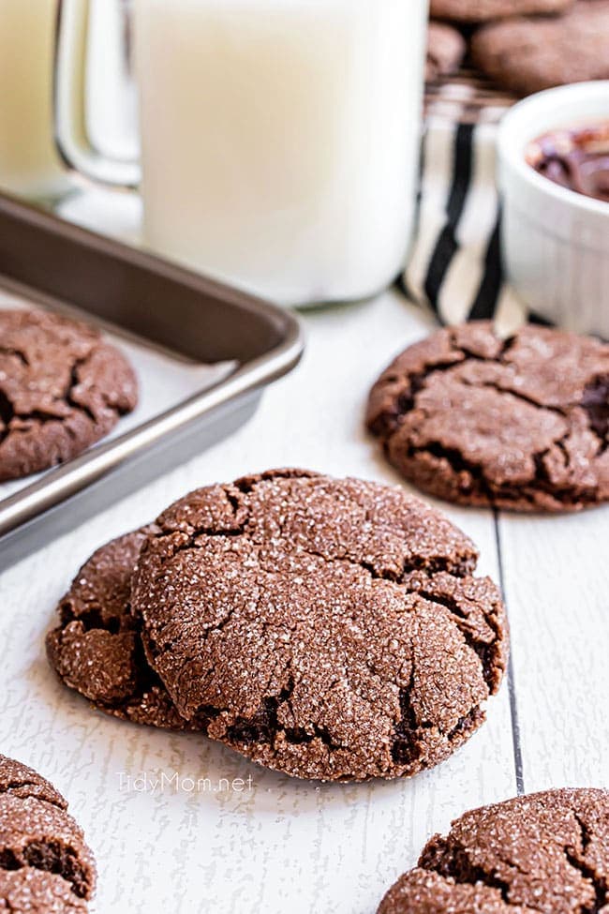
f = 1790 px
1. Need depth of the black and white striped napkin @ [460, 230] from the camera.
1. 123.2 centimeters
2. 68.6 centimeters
2
